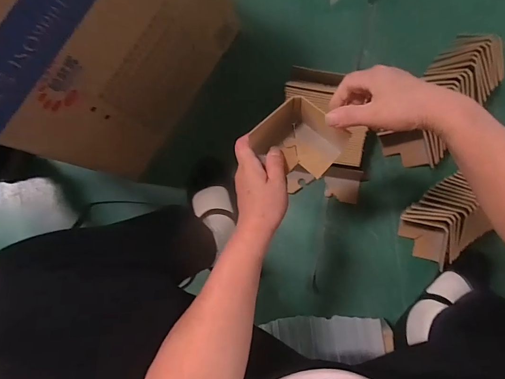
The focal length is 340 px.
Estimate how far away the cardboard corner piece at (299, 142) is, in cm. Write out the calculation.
Edge pixels: (267, 116), (331, 165)
Real size ≈ 9.8 cm
Size in pixels = √((331 − 267)² + (165 − 116)²) = 81 px
Distance from the camera = focal length × real size / size in pixels = 340 × 9.8 / 81 = 41.1 cm
